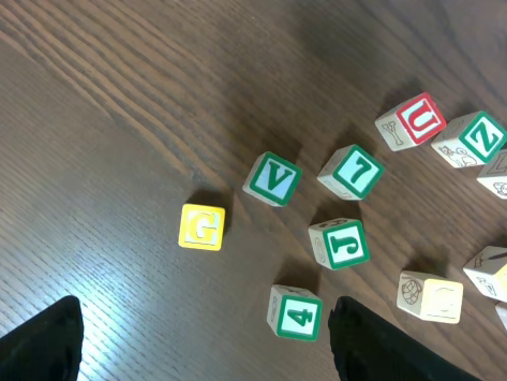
Prompt: If the yellow block seen at (203,219) were moved halfway toward the green-lettered cube seen at (295,306), would it then be left of the green-lettered cube seen at (295,306) in the camera's view?
Response: yes

Prompt: Ranked by vertical place in the image, with rank 1 nearest the top edge, which of the yellow block seen at (203,219) or the green-lettered cube seen at (295,306) has the lower-numbered rank?
Response: the yellow block

Prompt: To grab the green-lettered cube seen at (295,306) from the side while staying clear of the yellow block seen at (203,219), approach from its left or right side, camera's view?
Response: right

Prompt: With a gradient filter shading the lower part of the frame, which of the yellow block seen at (203,219) or the green-lettered cube seen at (295,306) receives heavier shading?
Response: the green-lettered cube

